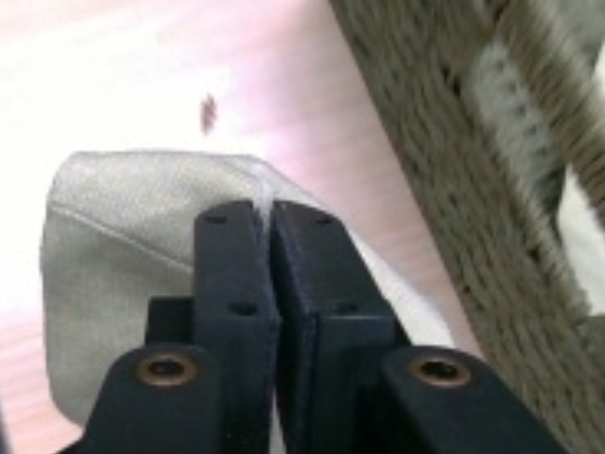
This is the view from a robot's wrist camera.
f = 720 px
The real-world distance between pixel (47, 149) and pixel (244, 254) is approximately 20cm.
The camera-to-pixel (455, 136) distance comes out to 24cm.
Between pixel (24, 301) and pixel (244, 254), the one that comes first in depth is pixel (244, 254).
